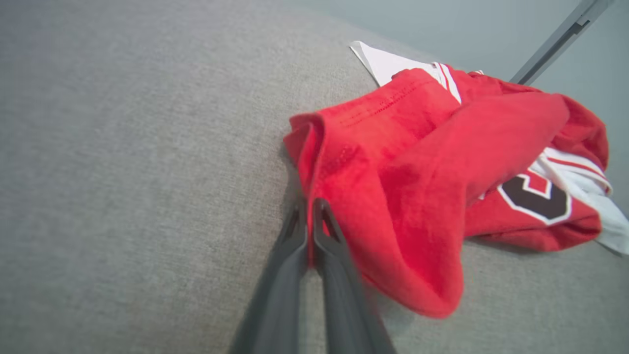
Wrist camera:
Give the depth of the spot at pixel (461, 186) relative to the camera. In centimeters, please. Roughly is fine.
12 centimeters
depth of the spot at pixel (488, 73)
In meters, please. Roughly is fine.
0.67 meters
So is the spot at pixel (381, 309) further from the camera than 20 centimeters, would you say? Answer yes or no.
no
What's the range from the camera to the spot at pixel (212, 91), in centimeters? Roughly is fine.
16 centimeters
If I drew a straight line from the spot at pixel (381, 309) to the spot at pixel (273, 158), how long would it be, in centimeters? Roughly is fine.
10 centimeters
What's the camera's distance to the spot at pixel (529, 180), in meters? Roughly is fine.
0.15 meters
